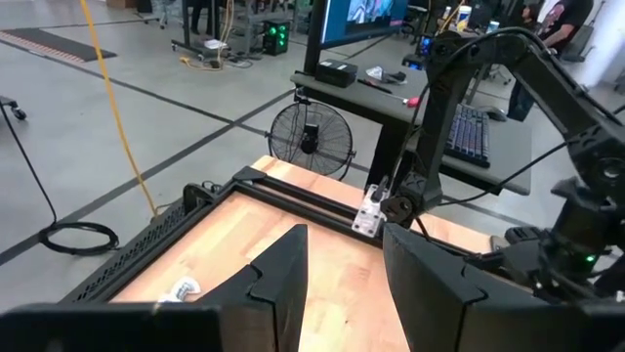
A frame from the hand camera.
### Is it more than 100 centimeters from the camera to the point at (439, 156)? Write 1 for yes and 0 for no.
0

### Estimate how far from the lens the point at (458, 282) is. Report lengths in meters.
0.065

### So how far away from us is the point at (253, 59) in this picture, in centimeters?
462.2

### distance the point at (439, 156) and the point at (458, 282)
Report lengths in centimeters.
52.4

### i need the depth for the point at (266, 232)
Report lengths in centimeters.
63.7

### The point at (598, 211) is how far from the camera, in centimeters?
37.4

